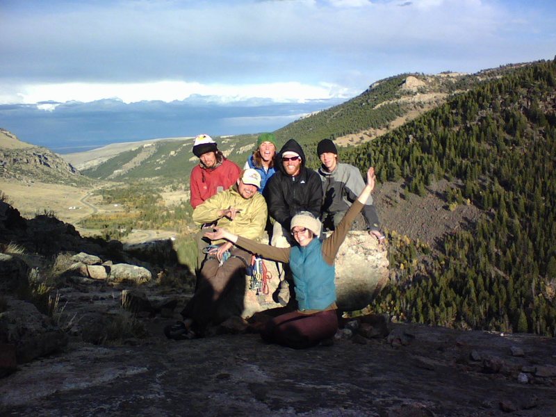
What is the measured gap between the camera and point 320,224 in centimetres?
695

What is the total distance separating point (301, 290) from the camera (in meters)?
5.92

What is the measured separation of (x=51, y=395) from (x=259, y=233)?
3.81 meters

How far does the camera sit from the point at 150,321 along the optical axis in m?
8.18

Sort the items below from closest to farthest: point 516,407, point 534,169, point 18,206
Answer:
point 516,407
point 534,169
point 18,206

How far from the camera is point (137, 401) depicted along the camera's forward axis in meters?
3.65

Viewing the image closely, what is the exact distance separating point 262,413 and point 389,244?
73.0 ft

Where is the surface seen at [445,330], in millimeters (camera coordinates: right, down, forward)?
(2758, 2013, 7820)

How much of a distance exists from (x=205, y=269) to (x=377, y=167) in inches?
1142

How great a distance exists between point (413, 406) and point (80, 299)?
7137 mm

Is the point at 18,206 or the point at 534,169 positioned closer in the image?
the point at 534,169

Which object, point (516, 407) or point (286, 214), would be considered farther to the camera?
point (286, 214)

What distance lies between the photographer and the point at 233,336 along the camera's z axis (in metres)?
6.49

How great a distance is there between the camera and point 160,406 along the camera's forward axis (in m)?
3.57

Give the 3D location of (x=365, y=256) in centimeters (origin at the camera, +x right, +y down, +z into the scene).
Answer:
(145, 80, 782)

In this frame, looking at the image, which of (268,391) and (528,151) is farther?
(528,151)

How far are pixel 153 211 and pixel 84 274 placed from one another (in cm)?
4437

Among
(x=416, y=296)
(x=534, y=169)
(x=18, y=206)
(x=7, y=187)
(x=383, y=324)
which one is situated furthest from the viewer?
(x=7, y=187)

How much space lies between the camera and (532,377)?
535 centimetres

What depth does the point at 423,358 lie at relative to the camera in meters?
6.25

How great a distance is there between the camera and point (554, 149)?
27734mm

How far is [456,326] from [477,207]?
40.7ft

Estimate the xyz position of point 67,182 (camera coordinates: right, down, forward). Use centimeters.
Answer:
(-3540, -439, 7981)
